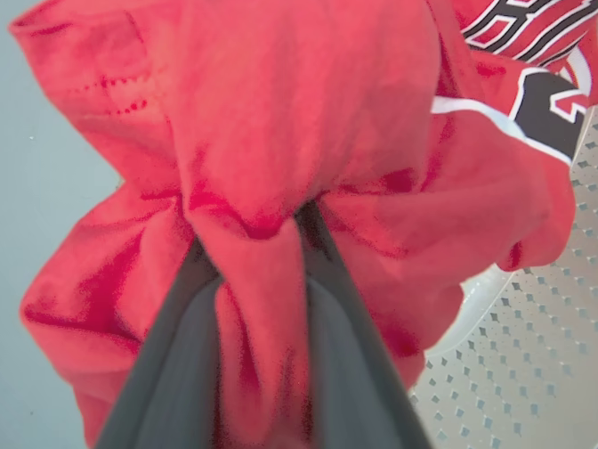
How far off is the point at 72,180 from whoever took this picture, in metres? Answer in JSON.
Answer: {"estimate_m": 0.408}
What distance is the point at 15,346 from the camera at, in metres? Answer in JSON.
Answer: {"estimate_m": 0.457}
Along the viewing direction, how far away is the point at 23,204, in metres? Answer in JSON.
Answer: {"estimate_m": 0.426}
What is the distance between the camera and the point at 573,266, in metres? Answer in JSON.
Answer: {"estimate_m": 0.268}
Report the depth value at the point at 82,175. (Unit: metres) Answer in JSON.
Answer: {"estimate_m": 0.404}
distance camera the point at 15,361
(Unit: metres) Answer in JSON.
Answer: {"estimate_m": 0.461}
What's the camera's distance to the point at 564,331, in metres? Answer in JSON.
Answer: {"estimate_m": 0.263}
